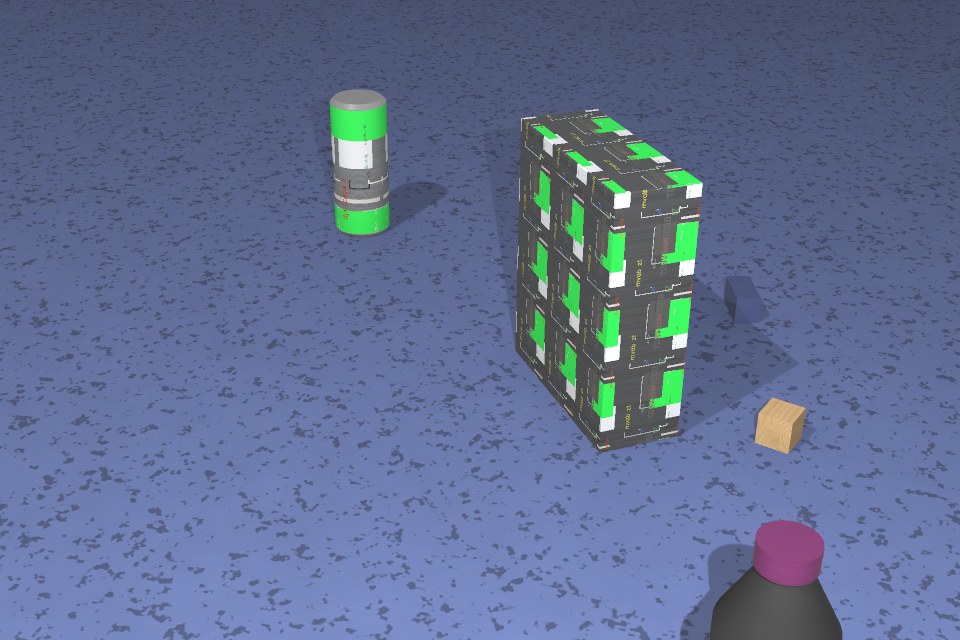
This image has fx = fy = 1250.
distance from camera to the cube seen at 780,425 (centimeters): 89.1
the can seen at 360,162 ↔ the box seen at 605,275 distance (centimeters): 41.4
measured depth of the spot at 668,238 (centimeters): 83.2
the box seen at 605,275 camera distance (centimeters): 83.6
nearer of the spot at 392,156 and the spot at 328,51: spot at 392,156
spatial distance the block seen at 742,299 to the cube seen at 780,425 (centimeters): 19.3
